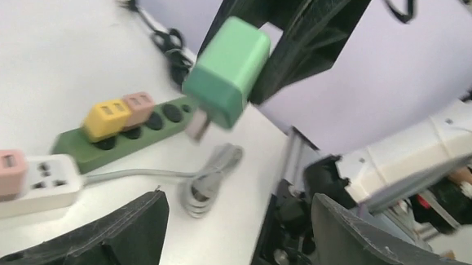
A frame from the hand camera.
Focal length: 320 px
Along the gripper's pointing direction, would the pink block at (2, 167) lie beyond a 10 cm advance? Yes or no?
No
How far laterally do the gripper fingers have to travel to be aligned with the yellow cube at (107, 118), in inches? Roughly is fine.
left by 6
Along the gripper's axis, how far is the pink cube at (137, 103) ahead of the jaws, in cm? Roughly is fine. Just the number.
22
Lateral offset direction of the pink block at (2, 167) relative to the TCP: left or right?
left
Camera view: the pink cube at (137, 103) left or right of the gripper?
left
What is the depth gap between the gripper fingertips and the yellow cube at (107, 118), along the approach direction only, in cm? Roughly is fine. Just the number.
17
